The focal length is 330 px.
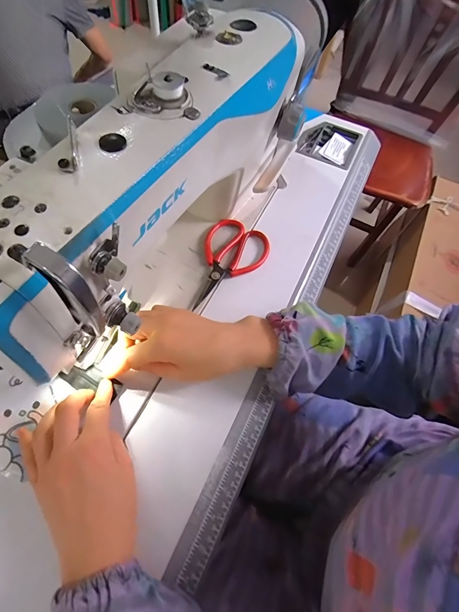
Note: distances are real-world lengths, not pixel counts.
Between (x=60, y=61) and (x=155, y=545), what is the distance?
1.406 metres

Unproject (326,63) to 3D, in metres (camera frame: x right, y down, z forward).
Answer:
(0.636, -1.630, 2.121)

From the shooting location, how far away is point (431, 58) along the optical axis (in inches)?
40.06

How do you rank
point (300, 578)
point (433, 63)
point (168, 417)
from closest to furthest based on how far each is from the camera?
point (168, 417) → point (300, 578) → point (433, 63)

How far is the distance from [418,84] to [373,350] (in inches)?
45.94

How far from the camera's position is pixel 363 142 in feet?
2.039

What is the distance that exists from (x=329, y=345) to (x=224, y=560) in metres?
0.294

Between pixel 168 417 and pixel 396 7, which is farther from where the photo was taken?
pixel 396 7

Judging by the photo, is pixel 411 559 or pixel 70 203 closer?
pixel 70 203

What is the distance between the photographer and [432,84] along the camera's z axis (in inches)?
45.17

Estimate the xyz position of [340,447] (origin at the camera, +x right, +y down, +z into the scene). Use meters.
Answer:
(0.146, 0.188, 0.509)

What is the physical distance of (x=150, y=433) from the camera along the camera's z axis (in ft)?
1.180

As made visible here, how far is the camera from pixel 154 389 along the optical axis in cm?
37.6

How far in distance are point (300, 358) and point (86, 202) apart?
0.250 metres

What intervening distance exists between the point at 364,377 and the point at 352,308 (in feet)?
3.408

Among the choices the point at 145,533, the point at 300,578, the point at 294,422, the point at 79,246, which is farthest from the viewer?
the point at 294,422

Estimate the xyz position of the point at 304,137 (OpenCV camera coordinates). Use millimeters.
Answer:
(137, -323, 614)

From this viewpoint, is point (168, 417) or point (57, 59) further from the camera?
point (57, 59)

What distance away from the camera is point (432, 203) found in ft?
3.569

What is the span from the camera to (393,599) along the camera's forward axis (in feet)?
0.891

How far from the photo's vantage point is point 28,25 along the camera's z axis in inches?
34.73

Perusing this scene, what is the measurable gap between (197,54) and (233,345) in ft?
0.929

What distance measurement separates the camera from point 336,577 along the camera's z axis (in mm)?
380
